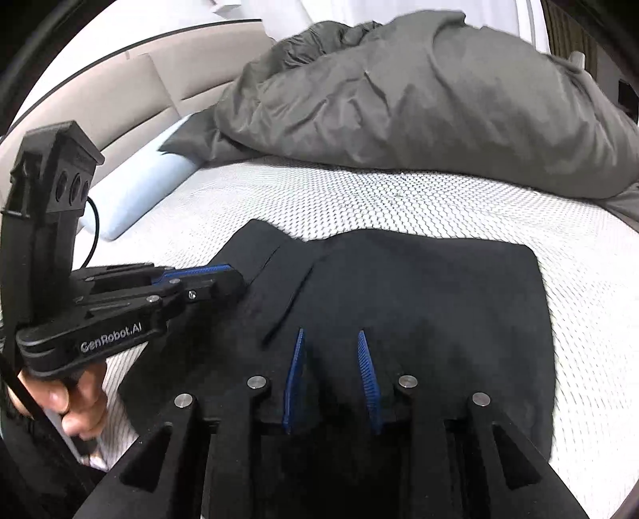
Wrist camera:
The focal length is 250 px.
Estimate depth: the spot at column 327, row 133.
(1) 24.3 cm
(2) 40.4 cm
(2) 40.4 cm
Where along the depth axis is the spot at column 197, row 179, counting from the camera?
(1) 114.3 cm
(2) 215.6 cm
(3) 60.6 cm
(3) 60.6 cm
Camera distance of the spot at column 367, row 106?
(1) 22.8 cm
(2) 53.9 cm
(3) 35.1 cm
(3) 35.1 cm
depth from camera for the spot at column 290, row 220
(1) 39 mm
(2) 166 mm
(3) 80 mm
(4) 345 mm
(4) 345 mm
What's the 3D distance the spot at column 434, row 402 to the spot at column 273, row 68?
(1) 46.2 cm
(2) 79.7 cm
(2) 79.7 cm
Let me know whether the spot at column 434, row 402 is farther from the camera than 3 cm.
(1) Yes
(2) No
(1) Yes
